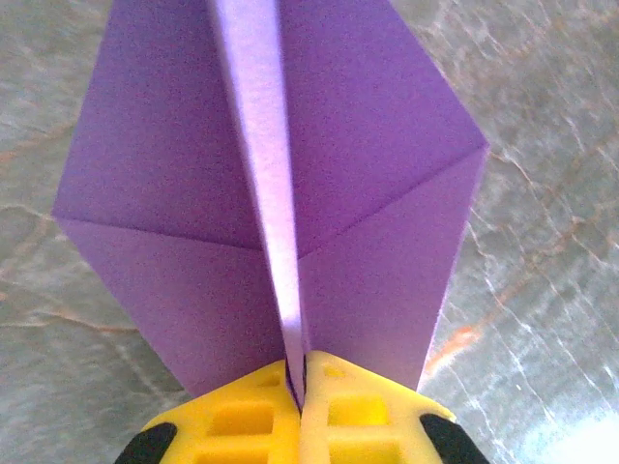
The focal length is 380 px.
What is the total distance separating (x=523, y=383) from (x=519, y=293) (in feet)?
0.09

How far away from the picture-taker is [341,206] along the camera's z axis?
0.08 metres

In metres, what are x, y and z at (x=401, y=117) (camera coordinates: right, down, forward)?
(0.021, -0.025, 0.083)

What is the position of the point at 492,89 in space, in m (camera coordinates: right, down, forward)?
(0.057, -0.043, 0.114)

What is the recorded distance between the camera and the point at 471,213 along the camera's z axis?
0.11 meters

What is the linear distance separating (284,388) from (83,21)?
0.310 ft

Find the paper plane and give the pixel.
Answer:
[271, 193]

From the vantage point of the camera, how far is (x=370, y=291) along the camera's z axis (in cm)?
9.1

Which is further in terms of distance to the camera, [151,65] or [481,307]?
[481,307]

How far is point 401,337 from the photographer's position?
0.327 feet

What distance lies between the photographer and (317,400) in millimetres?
68

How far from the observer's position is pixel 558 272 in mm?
121

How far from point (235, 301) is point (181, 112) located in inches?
1.69

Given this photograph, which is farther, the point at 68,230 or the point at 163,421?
the point at 68,230

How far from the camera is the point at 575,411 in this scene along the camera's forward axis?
123 millimetres

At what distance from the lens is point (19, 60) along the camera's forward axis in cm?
8.6

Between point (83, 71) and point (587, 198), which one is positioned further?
point (587, 198)

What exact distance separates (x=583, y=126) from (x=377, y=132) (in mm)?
86
